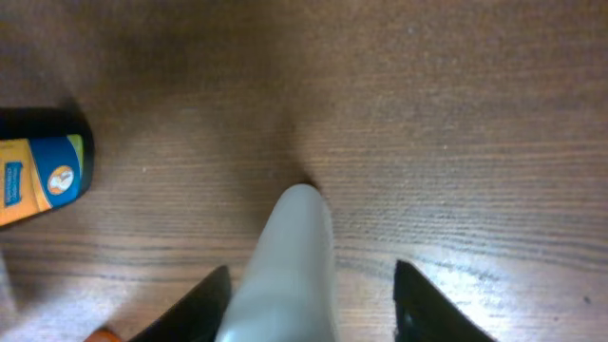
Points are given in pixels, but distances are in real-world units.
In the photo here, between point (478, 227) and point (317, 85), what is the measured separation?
108mm

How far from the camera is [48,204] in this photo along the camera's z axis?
141mm

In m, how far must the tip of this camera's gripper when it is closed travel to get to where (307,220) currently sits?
0.04

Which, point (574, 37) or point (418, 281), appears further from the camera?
point (574, 37)

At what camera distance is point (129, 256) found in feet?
0.58

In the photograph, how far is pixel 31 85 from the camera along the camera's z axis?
0.16m

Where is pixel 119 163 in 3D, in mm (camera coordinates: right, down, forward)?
(-99, -3, 167)

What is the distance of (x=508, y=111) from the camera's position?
0.469 feet

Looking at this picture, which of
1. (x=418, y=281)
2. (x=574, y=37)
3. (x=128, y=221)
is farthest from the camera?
(x=128, y=221)

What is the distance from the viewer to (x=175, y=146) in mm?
162

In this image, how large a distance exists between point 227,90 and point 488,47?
0.12 m

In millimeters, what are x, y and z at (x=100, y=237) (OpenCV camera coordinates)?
(-117, 39, 177)

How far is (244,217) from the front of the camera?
0.17m

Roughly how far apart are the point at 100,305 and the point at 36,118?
0.12 m

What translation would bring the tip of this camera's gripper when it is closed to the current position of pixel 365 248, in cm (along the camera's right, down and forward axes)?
(3.4, 0.7, 6.8)

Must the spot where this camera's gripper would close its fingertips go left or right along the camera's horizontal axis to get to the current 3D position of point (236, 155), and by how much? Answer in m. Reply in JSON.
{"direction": "left", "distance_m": 0.033}

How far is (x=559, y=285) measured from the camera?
0.516 ft

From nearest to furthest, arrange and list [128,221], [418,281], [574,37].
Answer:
[418,281] < [574,37] < [128,221]

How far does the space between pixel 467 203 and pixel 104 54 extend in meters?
0.20

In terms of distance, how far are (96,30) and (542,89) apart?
0.711 feet

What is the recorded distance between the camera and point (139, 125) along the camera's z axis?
161mm

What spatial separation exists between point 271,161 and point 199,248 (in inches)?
2.59

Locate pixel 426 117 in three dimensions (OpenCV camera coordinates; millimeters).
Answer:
(60, -25, 147)

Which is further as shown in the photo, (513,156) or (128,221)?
(128,221)

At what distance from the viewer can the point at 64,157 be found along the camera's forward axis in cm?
14.3

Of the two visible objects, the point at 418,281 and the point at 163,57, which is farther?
the point at 163,57

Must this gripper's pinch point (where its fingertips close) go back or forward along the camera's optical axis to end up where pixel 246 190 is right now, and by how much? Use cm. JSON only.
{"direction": "forward", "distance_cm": 6.8}
